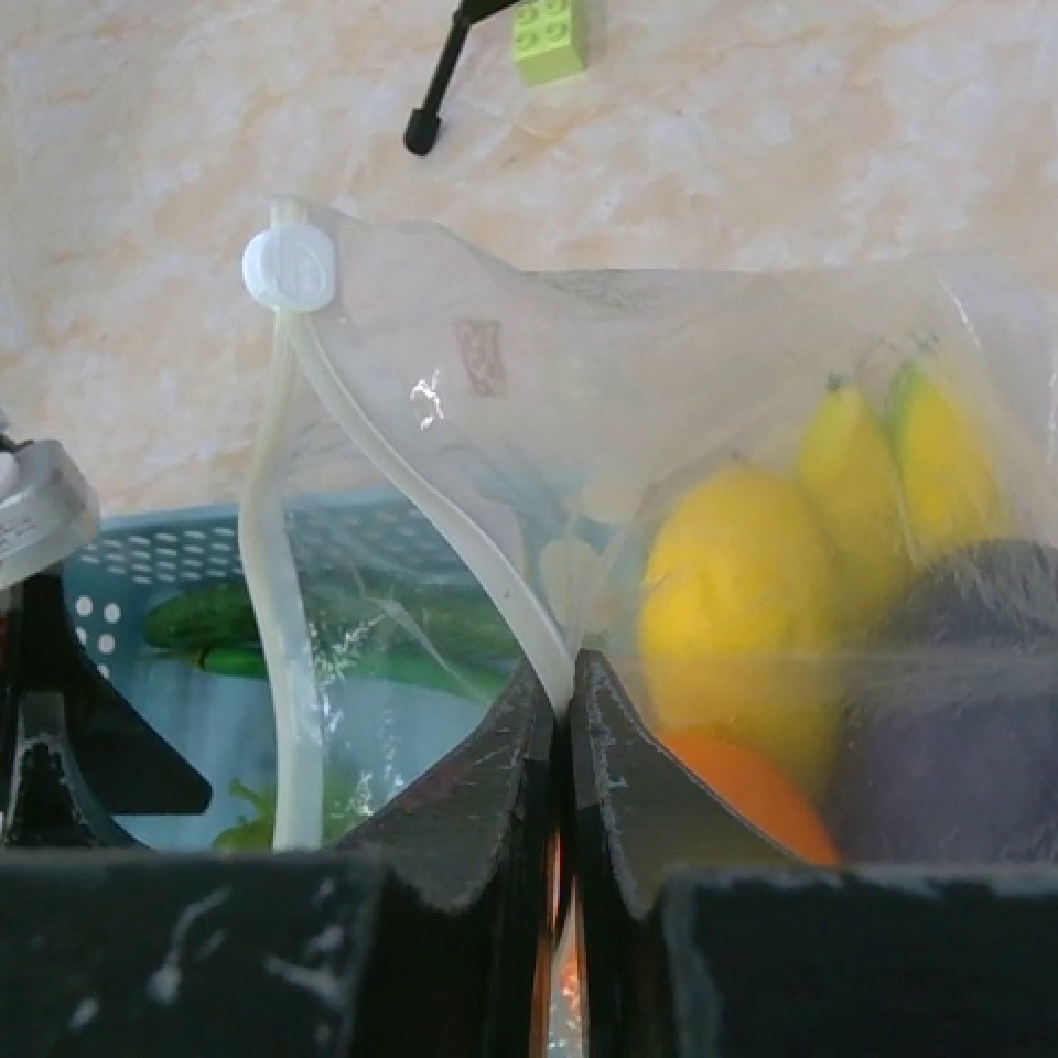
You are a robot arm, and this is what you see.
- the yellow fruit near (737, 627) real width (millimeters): 56
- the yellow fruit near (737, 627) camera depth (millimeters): 258
